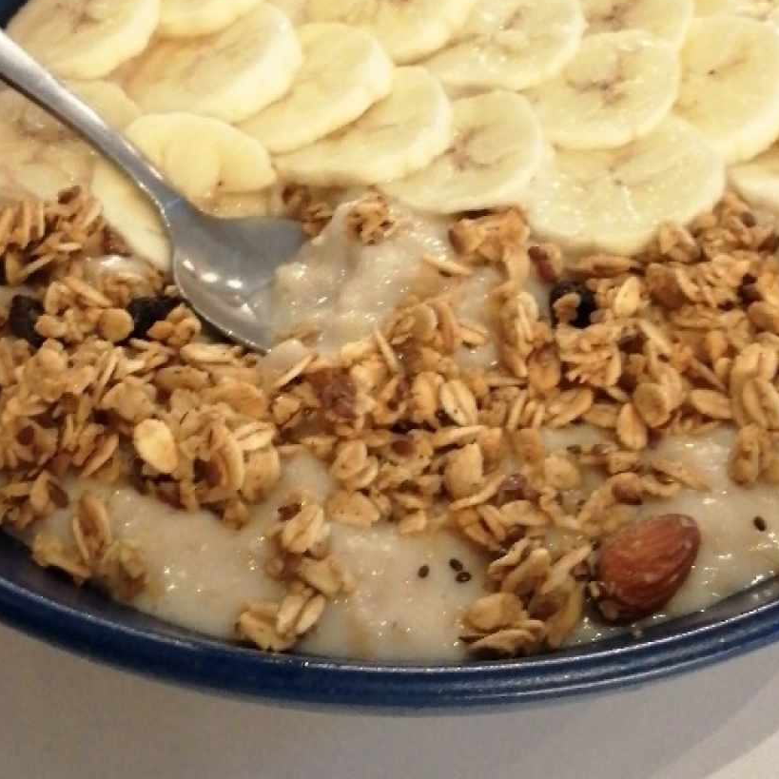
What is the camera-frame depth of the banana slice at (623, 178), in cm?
35.4
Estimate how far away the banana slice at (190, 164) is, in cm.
35.7
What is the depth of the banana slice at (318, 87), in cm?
36.6
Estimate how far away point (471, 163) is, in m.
0.357
